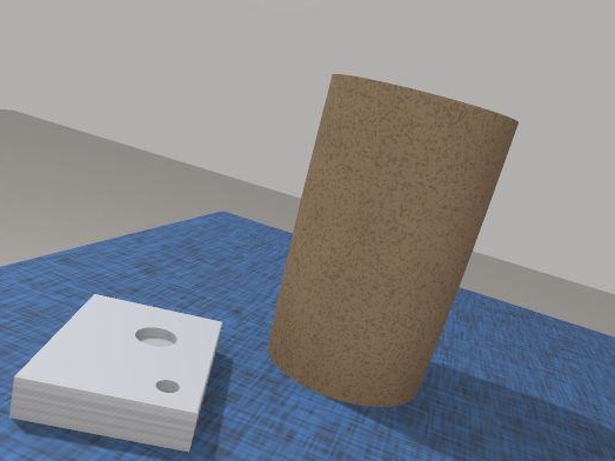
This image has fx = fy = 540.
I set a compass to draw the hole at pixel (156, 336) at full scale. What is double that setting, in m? 0.02
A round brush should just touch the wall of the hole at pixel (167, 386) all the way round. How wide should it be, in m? 0.01
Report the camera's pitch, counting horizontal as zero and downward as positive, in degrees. 12
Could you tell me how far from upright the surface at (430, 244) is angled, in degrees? 1
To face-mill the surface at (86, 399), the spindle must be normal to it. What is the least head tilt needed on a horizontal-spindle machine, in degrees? 0
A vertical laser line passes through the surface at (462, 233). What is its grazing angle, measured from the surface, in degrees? 1
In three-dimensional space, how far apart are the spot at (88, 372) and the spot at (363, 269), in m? 0.12
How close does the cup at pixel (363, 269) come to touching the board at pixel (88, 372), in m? 0.03
